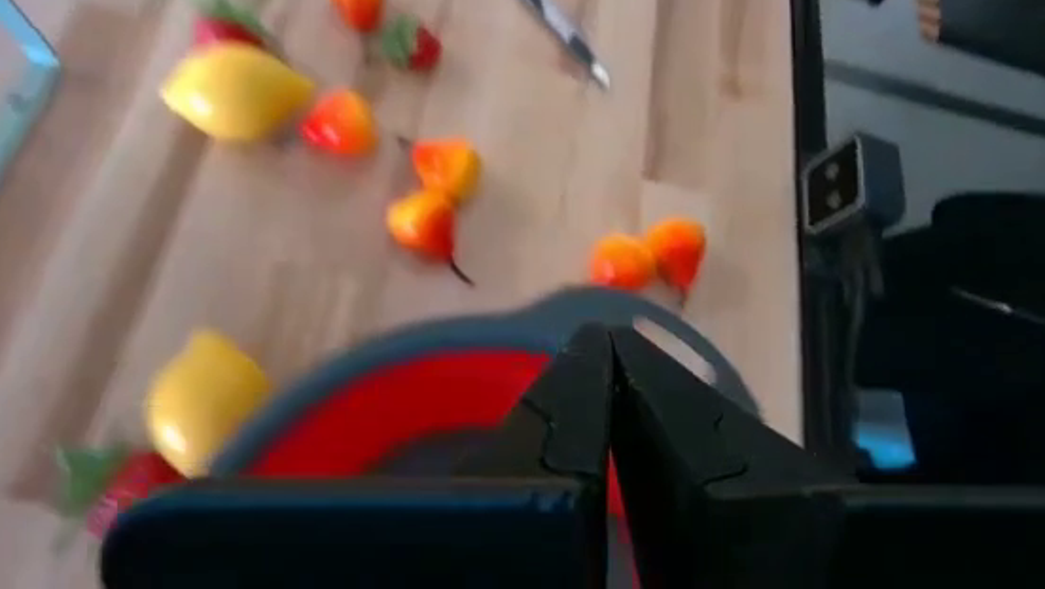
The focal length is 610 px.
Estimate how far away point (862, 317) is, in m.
0.311
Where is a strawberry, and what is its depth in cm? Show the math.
Location: (409, 40)
Edge pixels: (388, 27), (434, 67)
Span in pixels = √((434 - 388)² + (67 - 27)²) = 61 px
True span ≈ 3.1 cm
Distance = focal length · true span / span in pixels = 610 · 3.1 / 61 = 31.0 cm
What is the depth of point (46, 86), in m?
0.290
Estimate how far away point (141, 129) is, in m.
0.293
